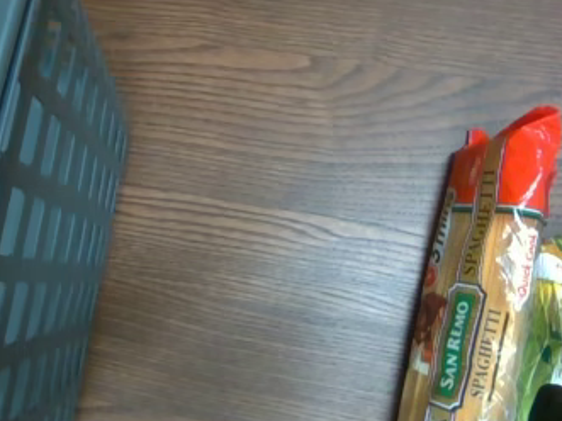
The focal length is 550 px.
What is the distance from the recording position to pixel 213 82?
0.431 meters

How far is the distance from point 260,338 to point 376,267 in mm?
99

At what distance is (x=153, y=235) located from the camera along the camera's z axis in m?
0.413

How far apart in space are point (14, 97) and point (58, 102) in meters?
0.059

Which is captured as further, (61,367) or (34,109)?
(61,367)

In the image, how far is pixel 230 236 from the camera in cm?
41.3

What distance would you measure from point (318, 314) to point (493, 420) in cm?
13.0

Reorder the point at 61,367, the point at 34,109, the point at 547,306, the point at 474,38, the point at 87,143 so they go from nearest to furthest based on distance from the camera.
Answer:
1. the point at 34,109
2. the point at 87,143
3. the point at 61,367
4. the point at 547,306
5. the point at 474,38

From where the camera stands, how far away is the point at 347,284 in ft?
1.342

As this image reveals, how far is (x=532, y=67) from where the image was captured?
435 mm

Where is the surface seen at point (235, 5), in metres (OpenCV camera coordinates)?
(-0.038, -0.163, 0.441)

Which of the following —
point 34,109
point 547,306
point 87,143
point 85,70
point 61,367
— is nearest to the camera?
point 34,109

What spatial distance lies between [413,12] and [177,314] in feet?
0.967

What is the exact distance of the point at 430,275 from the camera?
0.396 m

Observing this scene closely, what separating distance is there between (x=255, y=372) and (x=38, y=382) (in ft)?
0.553

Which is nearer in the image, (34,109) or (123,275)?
(34,109)

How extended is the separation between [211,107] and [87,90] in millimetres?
155

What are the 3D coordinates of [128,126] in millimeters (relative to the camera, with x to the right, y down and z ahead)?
(-117, -64, 410)

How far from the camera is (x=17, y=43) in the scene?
0.169 m

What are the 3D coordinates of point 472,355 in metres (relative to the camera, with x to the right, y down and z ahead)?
(0.117, 0.090, 0.351)

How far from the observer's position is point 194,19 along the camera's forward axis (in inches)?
17.28

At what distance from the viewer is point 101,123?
0.320 m

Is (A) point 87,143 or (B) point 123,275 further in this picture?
(B) point 123,275
